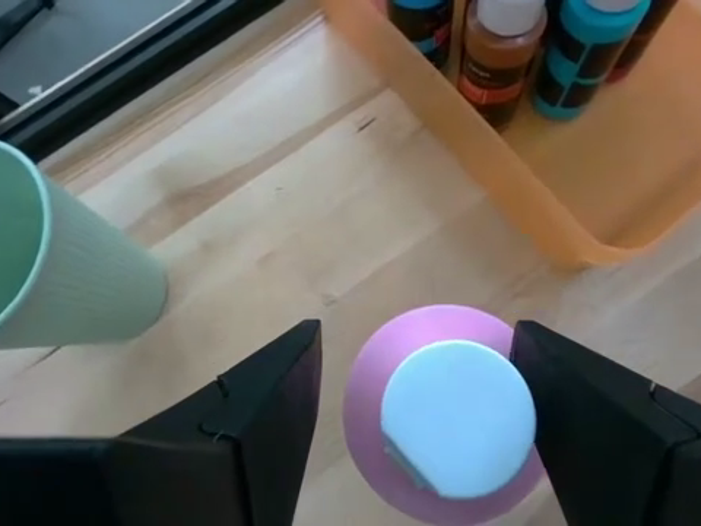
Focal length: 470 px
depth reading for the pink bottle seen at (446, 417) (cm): 7.9
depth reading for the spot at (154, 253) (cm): 27.0
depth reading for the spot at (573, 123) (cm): 25.1
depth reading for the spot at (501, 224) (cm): 24.6
